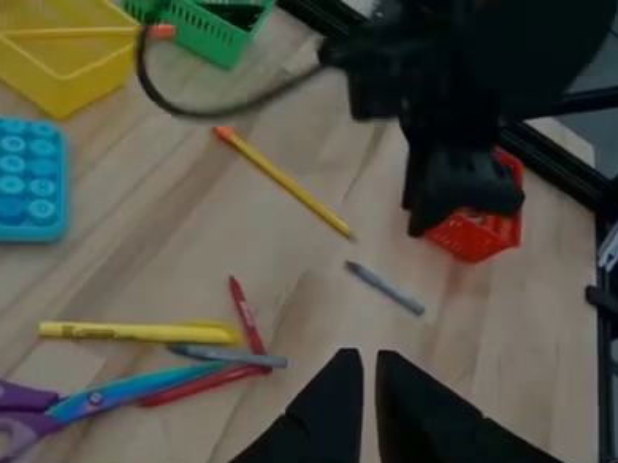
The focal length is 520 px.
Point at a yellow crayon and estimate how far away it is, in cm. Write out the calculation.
Location: (219, 333)
Endpoints: (38, 331), (238, 334)
Size in the image = sqrt((238 - 38)**2 + (334 - 331)**2) = 200 px
True size ~ 13.5 cm
Depth = focal length * true size / size in the image = 520 * 13.5 / 200 = 35.1 cm
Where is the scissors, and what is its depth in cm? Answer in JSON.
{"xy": [29, 413], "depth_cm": 30.7}
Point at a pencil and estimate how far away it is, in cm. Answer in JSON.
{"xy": [222, 132], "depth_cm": 50.5}
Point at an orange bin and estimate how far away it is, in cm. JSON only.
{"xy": [473, 235], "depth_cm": 52.9}
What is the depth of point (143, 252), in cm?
40.5
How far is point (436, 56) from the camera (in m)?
0.29
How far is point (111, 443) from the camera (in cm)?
32.4
